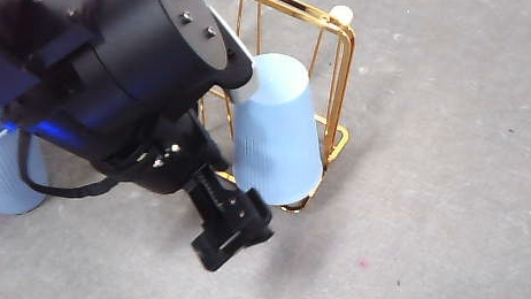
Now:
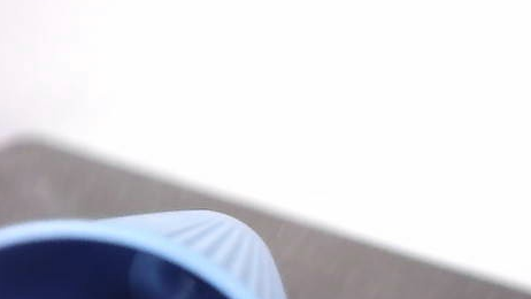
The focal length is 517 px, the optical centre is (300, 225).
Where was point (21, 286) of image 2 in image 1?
out of view
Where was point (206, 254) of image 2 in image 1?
moved
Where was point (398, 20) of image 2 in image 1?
out of view
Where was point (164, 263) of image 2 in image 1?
out of view
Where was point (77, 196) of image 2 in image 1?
out of view
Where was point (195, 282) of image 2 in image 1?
out of view
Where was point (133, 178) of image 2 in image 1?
out of view
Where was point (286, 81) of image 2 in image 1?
out of view
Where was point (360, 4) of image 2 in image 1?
out of view
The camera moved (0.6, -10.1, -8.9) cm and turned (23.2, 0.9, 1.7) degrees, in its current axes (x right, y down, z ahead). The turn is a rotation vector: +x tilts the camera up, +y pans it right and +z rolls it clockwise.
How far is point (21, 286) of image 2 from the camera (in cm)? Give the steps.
Match in image 1: out of view, so can't triangulate
Depth ≈ 13.8 cm
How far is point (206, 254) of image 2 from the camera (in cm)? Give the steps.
Match in image 1: it moved, so can't triangulate
Depth ≈ 10.1 cm
